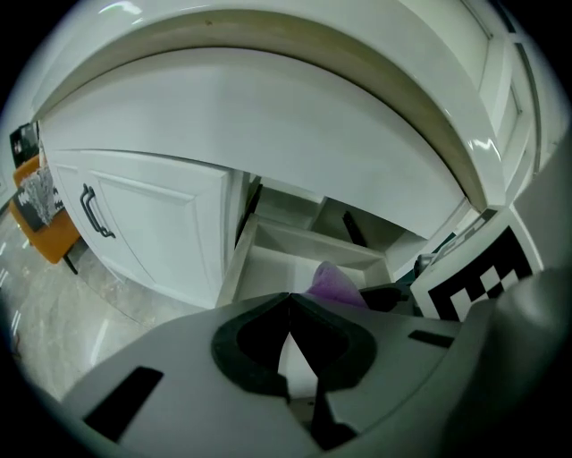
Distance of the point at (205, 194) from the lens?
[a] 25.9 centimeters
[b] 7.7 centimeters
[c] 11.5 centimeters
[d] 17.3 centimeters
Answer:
c
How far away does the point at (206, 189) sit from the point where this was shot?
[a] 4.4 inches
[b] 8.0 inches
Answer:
a
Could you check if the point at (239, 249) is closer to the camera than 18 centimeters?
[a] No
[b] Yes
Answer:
b
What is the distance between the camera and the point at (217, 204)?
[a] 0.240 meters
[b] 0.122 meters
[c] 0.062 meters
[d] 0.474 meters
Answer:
b
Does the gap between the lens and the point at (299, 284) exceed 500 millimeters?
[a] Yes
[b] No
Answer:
b
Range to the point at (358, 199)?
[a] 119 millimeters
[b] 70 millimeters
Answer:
a
